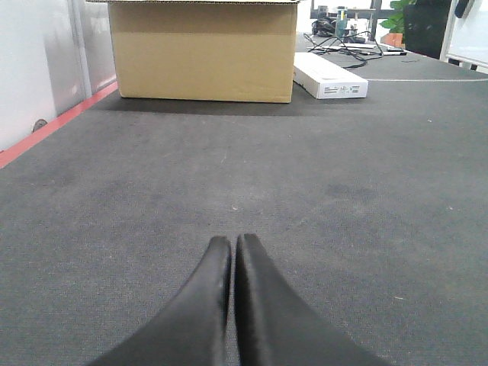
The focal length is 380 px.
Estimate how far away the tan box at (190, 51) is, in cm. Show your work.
Physical span ≈ 44.9 cm
Edges: (113, 51), (294, 51)
Apparent span = 294 − 113 = 181 px
Distance = focal length × physical span ÷ apparent span = 380 × 44.9 ÷ 181 = 94.3 cm
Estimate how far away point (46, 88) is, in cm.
87.1
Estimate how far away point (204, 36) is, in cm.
92.4
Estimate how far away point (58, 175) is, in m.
0.57
